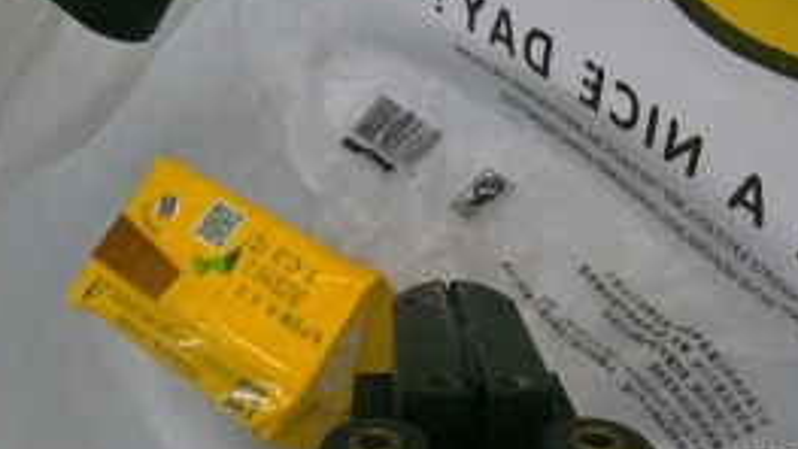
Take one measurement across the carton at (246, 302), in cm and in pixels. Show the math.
Real span ~ 3.7 cm
Endpoints: (192, 381), (296, 231)
Apparent span = sqrt((296 - 192)**2 + (381 - 231)**2) = 183 px
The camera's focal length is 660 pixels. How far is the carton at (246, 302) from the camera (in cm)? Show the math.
Distance = focal length * real span / apparent span = 660 * 3.7 / 183 = 13.3 cm
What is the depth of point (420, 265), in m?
0.24
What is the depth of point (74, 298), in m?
0.14
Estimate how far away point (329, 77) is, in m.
0.29
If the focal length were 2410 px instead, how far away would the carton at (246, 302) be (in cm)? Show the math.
Distance = focal length * real span / apparent span = 2410 * 3.7 / 183 = 48.7 cm
